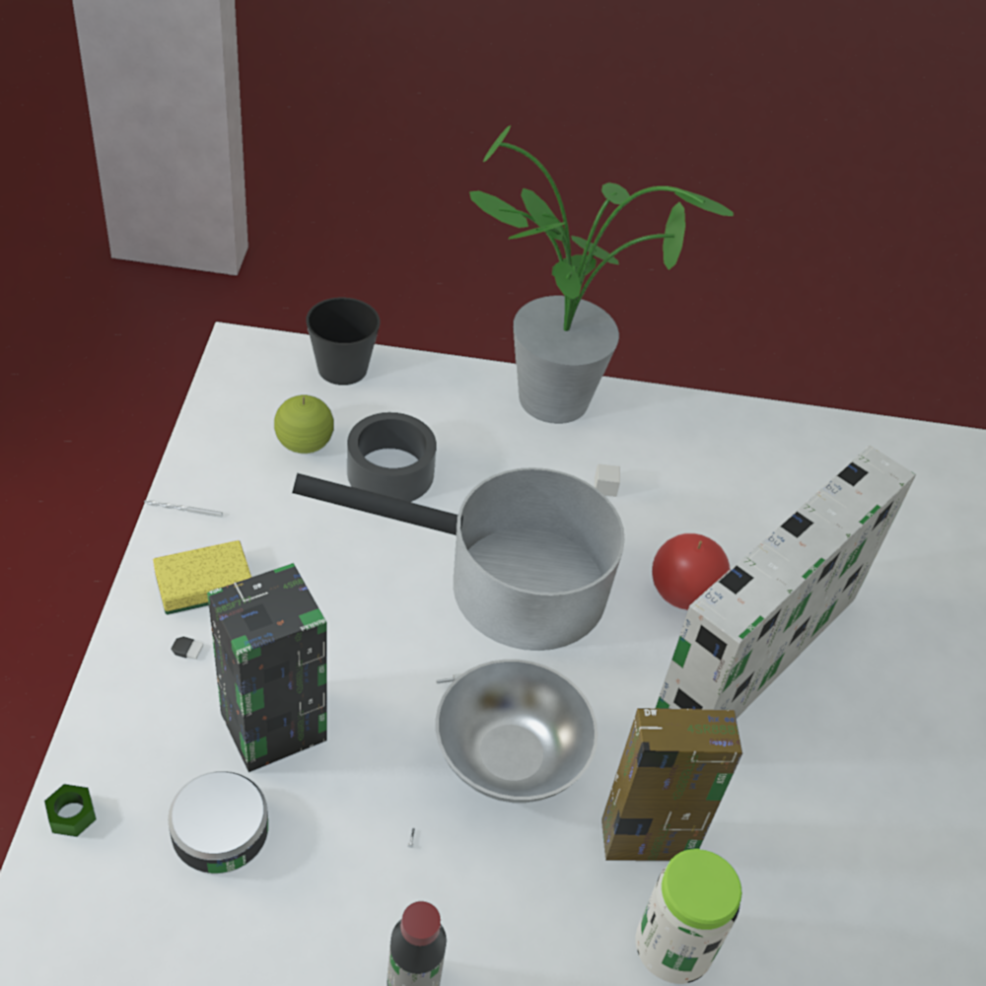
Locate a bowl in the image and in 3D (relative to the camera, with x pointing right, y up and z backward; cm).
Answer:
(516, 730), at (2.2, -22.8, -122.8)

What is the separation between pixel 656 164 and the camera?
3.24 meters

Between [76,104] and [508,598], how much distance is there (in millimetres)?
2444

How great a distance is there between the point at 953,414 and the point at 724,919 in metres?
1.94

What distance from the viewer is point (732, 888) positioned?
1.01 m

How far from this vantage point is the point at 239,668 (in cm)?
105.1

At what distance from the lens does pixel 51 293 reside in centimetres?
268.1

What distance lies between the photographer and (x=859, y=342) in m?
2.83

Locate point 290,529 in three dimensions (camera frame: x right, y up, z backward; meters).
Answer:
(-0.218, -0.040, -1.376)

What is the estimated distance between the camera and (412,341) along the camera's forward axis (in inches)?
105.79

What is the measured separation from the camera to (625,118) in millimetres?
3374

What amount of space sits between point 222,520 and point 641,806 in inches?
22.22

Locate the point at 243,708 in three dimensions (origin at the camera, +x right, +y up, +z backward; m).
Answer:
(-0.214, -0.185, -1.094)

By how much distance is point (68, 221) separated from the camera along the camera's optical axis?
2.85 meters

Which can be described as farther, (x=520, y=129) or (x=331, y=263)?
(x=520, y=129)

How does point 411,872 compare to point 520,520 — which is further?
point 520,520

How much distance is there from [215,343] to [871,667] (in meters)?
0.85

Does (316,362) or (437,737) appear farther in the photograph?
(316,362)

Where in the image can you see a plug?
(186, 648)
